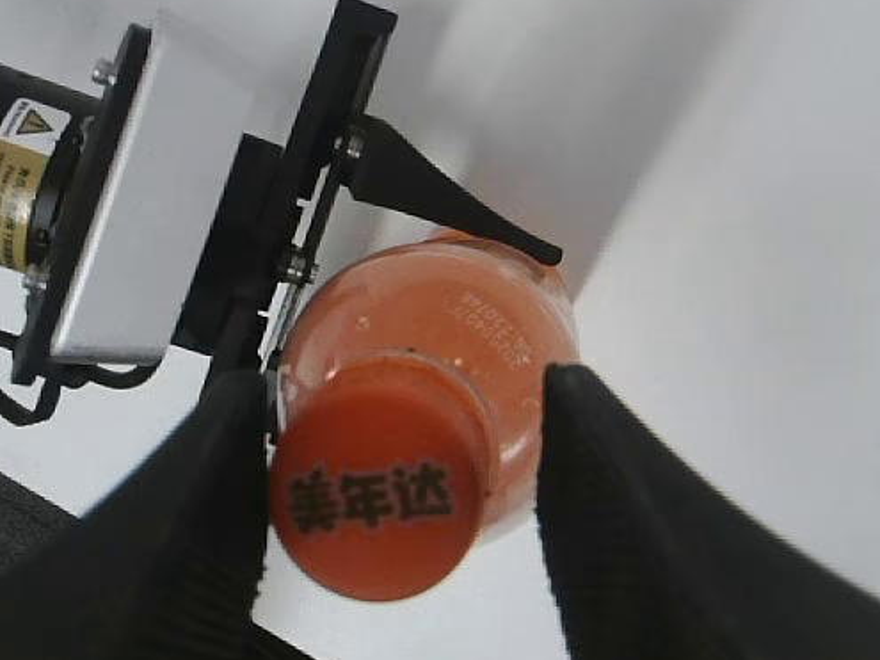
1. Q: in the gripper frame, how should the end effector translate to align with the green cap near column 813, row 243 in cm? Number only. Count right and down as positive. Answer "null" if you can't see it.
null
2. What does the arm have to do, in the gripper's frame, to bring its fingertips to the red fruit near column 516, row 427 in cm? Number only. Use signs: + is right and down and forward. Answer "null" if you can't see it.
null
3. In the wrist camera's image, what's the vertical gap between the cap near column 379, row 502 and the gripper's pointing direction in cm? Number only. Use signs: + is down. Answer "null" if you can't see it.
0.4
